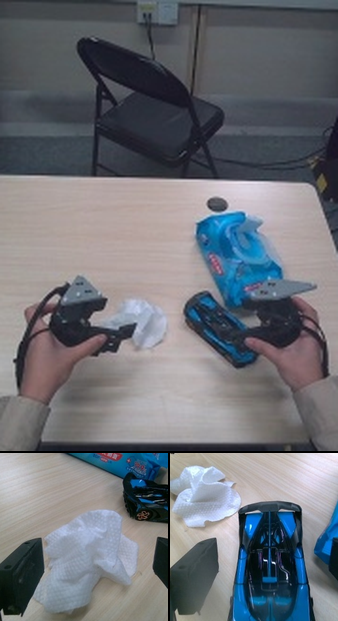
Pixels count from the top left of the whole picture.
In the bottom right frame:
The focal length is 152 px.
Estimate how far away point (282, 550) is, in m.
0.14
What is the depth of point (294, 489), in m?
0.23
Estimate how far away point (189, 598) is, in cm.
6.6
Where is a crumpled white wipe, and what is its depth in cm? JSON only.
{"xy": [204, 496], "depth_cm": 20.4}
